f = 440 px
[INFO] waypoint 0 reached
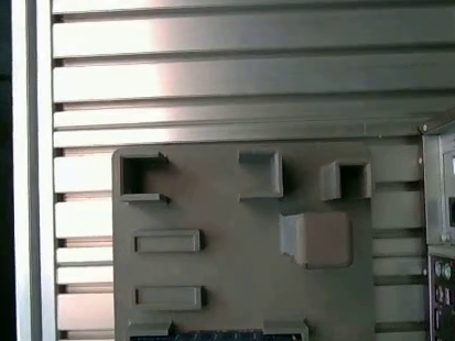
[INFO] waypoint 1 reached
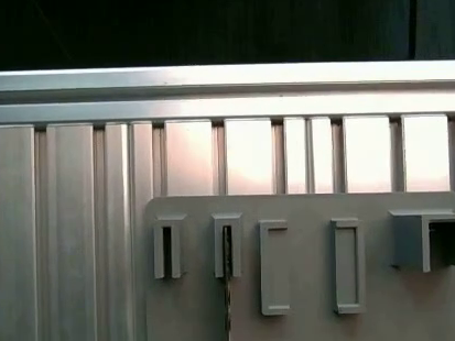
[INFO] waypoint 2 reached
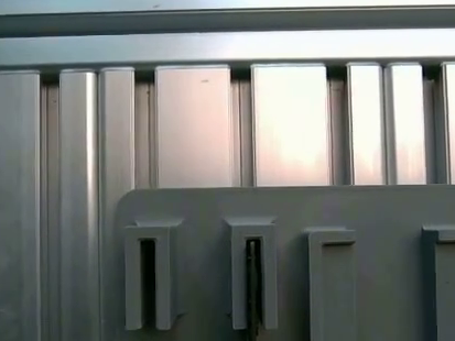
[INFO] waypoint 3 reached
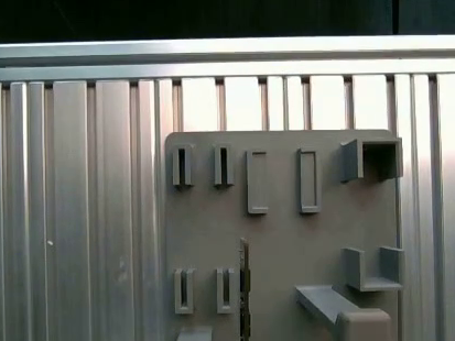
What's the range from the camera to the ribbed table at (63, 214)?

39.3cm

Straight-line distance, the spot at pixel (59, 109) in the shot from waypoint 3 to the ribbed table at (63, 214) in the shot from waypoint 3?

9.7cm

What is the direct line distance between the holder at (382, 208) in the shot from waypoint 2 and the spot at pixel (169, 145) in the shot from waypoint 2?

8.8cm

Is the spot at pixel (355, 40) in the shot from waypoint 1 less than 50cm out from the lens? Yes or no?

No

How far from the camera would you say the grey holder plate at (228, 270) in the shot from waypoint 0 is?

36.1cm

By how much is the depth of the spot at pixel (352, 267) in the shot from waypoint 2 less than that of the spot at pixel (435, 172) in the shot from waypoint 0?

20.3cm

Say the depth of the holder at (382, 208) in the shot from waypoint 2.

17.2cm

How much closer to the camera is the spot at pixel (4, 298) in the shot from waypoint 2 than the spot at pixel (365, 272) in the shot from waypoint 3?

18.6cm

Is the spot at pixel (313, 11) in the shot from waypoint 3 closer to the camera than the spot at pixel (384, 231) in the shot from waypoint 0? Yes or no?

No

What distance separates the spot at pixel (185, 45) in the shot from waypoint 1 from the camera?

114.5cm

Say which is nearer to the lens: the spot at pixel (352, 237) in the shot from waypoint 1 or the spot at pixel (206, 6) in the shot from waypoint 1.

The spot at pixel (352, 237) in the shot from waypoint 1

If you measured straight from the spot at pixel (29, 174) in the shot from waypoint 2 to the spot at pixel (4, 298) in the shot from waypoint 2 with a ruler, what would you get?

5.1cm

